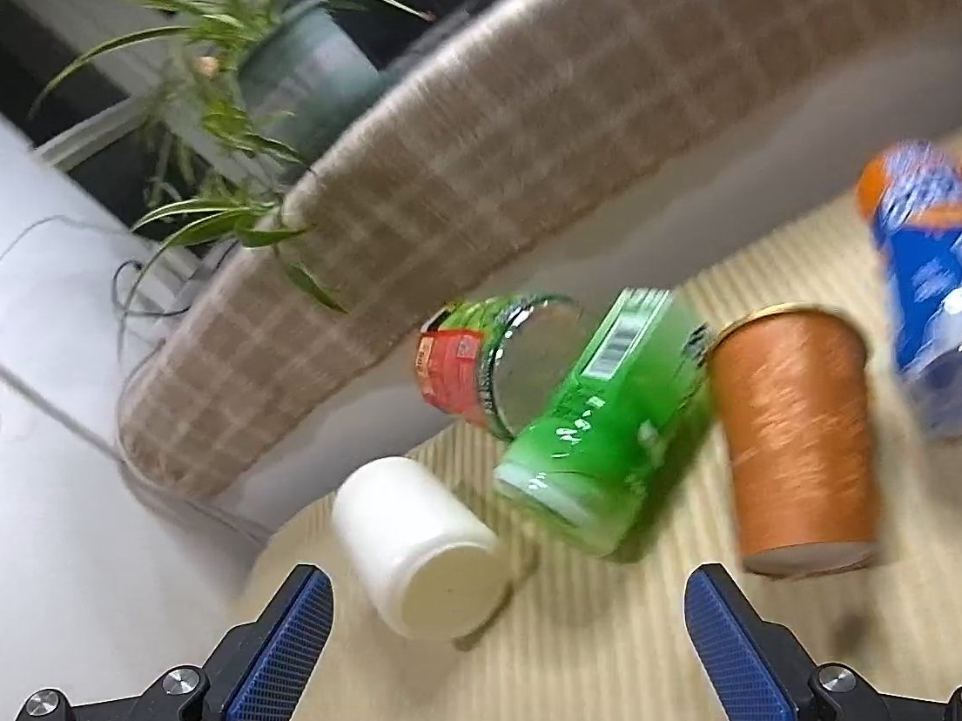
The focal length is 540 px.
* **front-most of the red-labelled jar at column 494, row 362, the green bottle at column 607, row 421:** the green bottle
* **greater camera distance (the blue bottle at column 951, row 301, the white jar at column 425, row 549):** the white jar
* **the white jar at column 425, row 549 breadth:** 2.7 in
